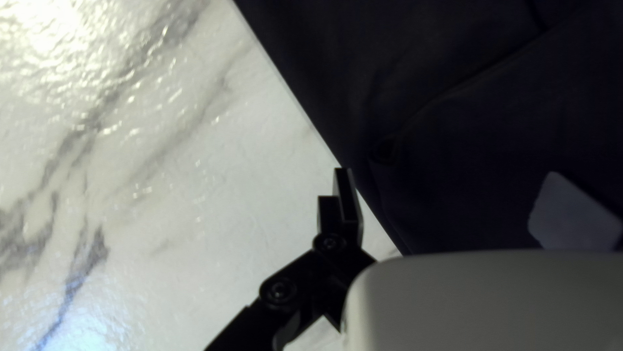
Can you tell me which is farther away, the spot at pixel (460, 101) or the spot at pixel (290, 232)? spot at pixel (290, 232)
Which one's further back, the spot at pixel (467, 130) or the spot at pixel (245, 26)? spot at pixel (467, 130)
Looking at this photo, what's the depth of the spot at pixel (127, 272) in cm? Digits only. 21.4
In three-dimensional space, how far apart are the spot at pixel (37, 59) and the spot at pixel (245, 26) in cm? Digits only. 9.5
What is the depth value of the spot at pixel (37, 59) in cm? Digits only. 15.4
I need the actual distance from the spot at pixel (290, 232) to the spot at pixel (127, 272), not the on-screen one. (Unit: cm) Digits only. 10.5
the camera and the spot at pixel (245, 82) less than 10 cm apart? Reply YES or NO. NO
